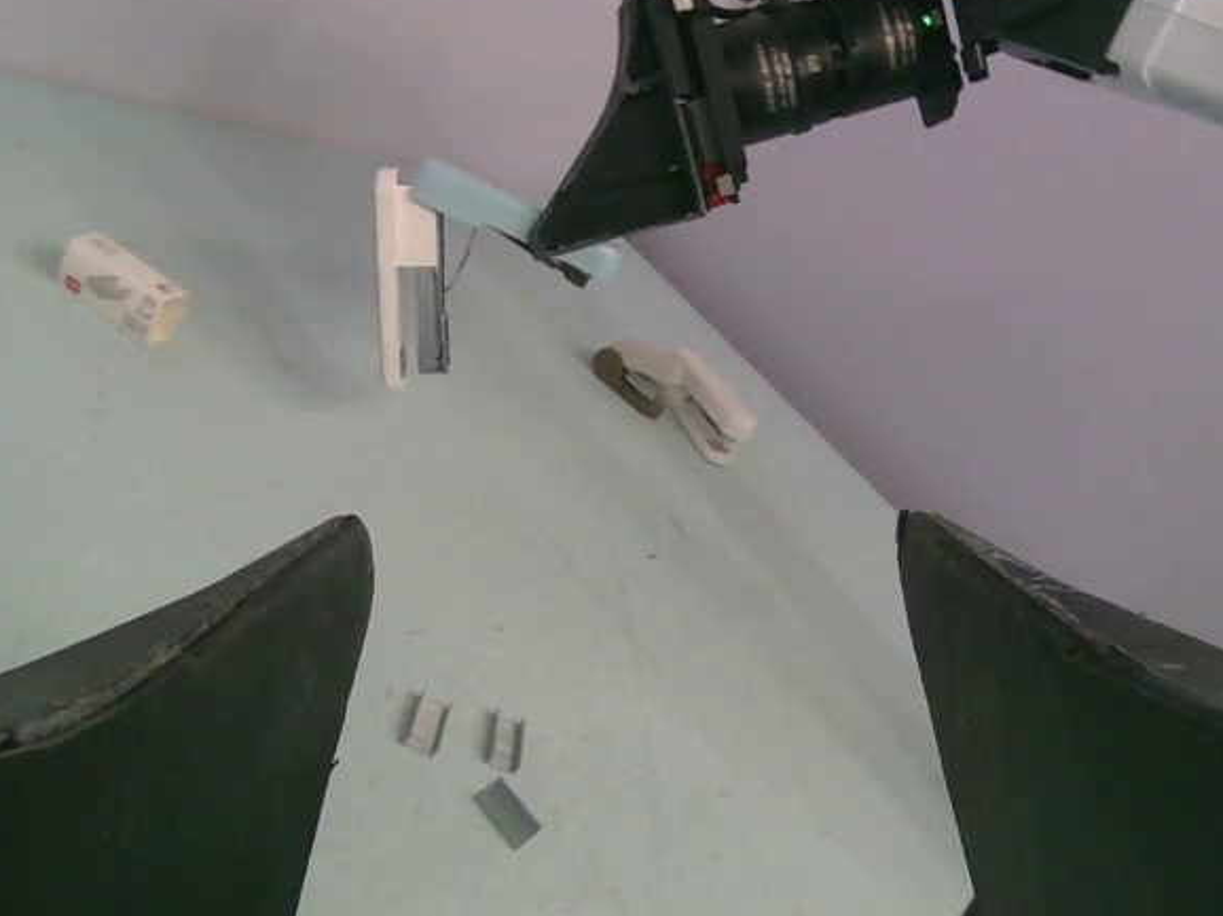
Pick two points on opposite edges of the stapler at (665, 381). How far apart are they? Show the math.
Actual size ≈ 12.3 cm
Endpoints: (614, 345), (747, 439)
Apparent size = sqrt((747 - 614)^2 + (439 - 345)^2) = 163 px
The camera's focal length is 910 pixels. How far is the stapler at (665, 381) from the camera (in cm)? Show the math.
Depth = focal length * actual size / apparent size = 910 * 12.3 / 163 = 68.7 cm
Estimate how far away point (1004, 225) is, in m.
0.816
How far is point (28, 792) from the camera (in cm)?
6.7
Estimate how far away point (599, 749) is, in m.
0.408
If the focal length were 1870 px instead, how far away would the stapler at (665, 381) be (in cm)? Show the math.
Depth = focal length * actual size / apparent size = 1870 * 12.3 / 163 = 141.1 cm
